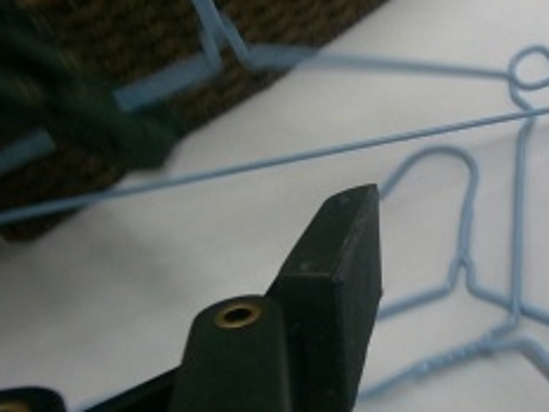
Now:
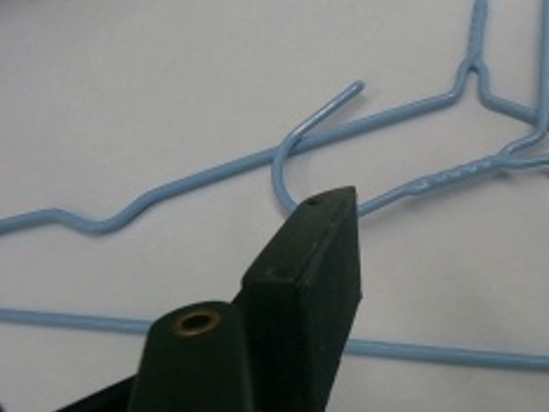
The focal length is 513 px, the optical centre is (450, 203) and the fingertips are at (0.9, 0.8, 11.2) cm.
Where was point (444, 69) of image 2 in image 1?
[439, 264]
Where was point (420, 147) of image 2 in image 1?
[423, 332]
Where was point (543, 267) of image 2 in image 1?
out of view
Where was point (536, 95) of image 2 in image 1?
[510, 283]
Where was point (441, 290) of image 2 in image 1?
out of view
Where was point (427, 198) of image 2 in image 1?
[429, 376]
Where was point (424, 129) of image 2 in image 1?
[425, 316]
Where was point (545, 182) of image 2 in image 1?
[520, 358]
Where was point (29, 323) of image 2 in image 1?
out of view
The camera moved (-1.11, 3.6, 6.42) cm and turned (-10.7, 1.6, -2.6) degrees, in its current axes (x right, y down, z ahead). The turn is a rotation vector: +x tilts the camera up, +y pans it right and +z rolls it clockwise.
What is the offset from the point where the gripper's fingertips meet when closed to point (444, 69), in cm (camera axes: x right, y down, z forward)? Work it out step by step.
Same point in image 1: (439, 264)
Lens distortion: small
Without the rotation = (439, 264) rotated by (10.7, -1.6, 2.6) degrees = (424, 167)
Shift in y = 167 - 69 = 98 px
Pixels from centre = 167 - 203 = -36 px
Depth = (focal length × move down - pixels from centre × move ahead) / shift = (513 × 3.6 - (-36) × 6.42) / 98 = (1846.8 - (-231.12)) / 98 = 2077.92 / 98 = 21.2 cm
Right of the camera = (x - centre x) × depth / focal length = (444 - 450) × 21.2 / 513 = -0.2 cm
Down from the camera = (y - centre y) × depth / focal length = (69 - 203) × 21.2 / 513 = -5.5 cm
Offset = (right, down, depth) - fingertips = (-0.2, -5.5, 21.2) - (0.9, 0.8, 11.2) = (-1.1, -6.3, 10.0) cm
Would closing now pinch that exact spot? no
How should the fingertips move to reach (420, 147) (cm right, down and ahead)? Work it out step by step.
Same point in image 1: (423, 332)
Lens distortion: small
Without the rotation = (423, 332) rotated by (10.7, -1.6, 2.6) degrees = (406, 232)
Shift in y = 232 - 147 = 85 px
Pixels from centre = 232 - 203 = 29 px
Depth = (focal length × move down - pixels from centre × move ahead) / shift = (513 × 3.6 - 29 × 6.42) / 85 = (1846.8 - 186.18) / 85 = 1660.62 / 85 = 19.5 cm
Right of the camera = (x - centre x) × depth / focal length = (420 - 450) × 19.5 / 513 = -1.1 cm
Down from the camera = (y - centre y) × depth / focal length = (147 - 203) × 19.5 / 513 = -2.1 cm
Offset = (right, down, depth) - fingertips = (-1.1, -2.1, 19.5) - (0.9, 0.8, 11.2) = (-2.0, -2.9, 8.3) cm
Would closing now pinch that exact spot? no
